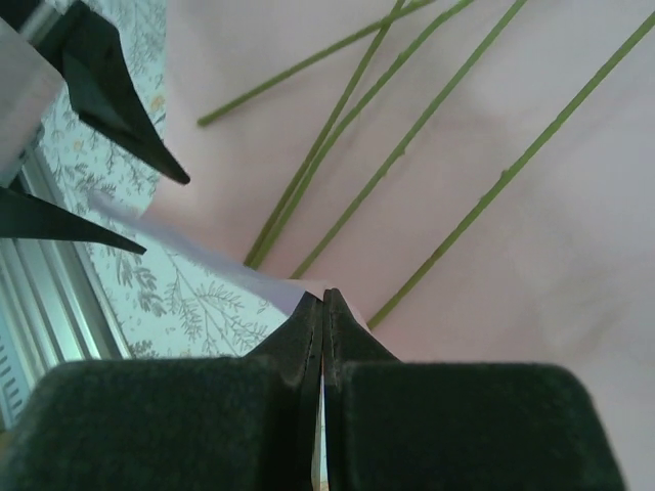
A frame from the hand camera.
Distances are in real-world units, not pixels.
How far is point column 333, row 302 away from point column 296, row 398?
8.0 centimeters.

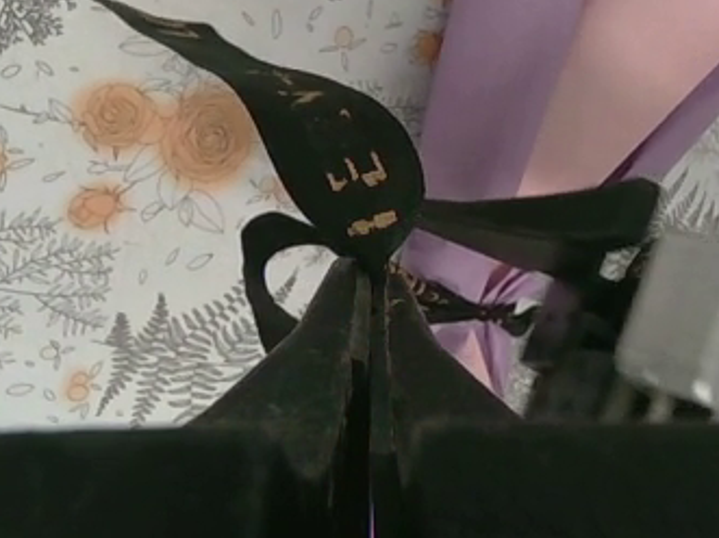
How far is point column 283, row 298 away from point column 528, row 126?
14.3 centimeters.

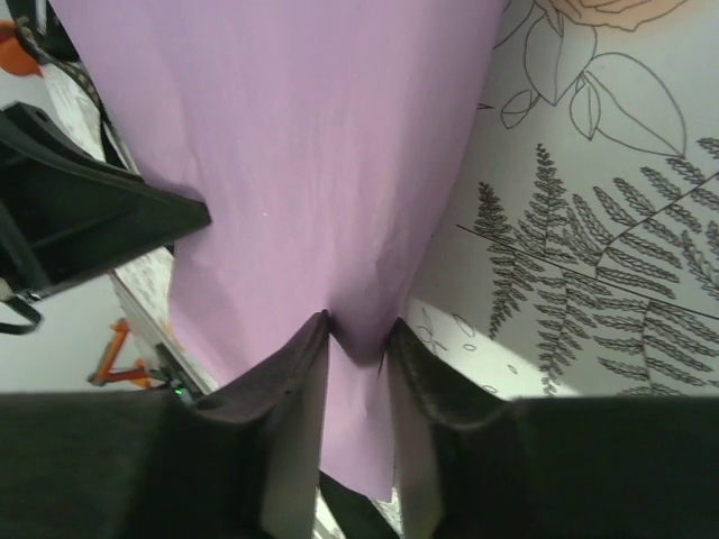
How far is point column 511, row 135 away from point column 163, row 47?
15.7 centimeters.

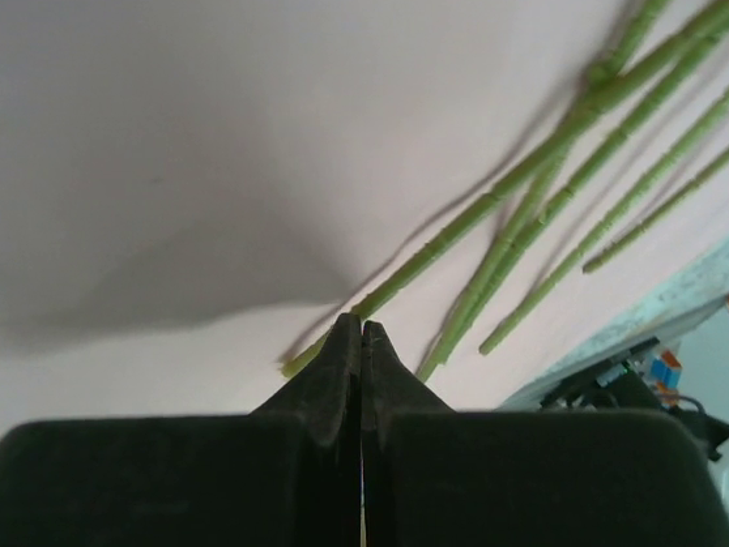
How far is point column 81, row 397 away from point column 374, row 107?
10.4 centimeters.

